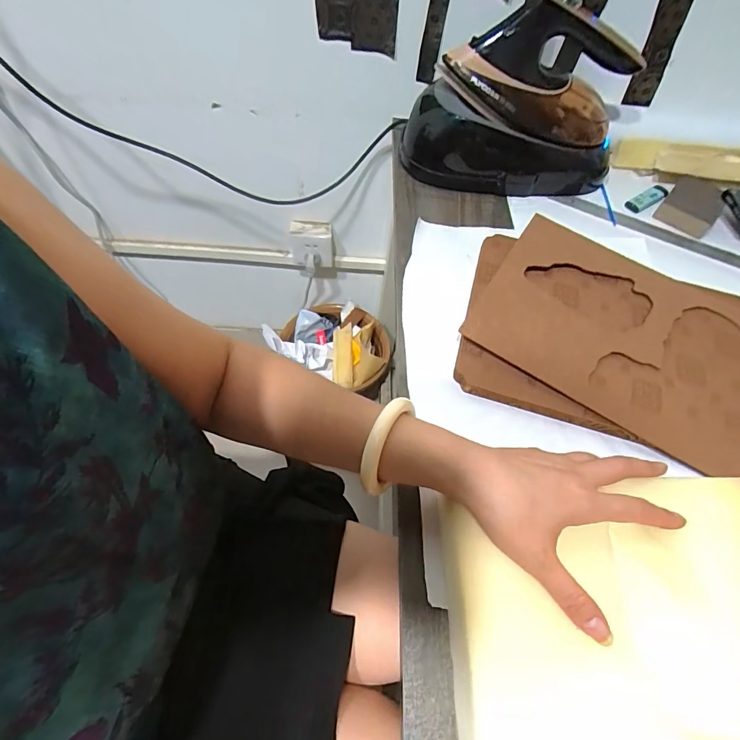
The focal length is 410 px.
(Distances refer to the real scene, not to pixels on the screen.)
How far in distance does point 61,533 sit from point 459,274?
47.9 cm

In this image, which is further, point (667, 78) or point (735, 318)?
point (667, 78)

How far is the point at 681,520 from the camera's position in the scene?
311mm

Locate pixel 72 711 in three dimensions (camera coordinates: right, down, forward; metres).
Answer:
(-0.137, 0.158, 0.192)

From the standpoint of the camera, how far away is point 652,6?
1.858 feet

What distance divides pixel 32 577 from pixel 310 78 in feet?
2.249

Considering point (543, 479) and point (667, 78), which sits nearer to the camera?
point (543, 479)

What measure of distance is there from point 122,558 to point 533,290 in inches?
17.24

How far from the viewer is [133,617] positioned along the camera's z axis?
0.224 m

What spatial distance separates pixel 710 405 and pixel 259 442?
17.56 inches

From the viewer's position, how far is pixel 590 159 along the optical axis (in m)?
0.593

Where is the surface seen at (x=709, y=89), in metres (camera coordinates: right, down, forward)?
(0.543, -0.449, 0.663)

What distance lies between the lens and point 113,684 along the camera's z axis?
0.209m

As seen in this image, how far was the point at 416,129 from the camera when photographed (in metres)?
0.592

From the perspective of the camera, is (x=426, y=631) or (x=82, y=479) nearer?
(x=82, y=479)

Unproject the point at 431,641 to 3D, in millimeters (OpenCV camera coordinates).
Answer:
(47, 204, 313)

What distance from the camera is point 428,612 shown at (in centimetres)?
32.3

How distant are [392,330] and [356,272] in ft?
0.607

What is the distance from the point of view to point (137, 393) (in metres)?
0.238

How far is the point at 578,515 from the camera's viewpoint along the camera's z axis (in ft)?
0.952

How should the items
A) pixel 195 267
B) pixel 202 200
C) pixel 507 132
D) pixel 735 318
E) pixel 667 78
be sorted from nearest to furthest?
1. pixel 735 318
2. pixel 507 132
3. pixel 667 78
4. pixel 202 200
5. pixel 195 267

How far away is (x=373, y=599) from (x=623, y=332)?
0.377 metres

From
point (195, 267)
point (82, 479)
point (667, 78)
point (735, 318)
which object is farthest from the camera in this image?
point (195, 267)
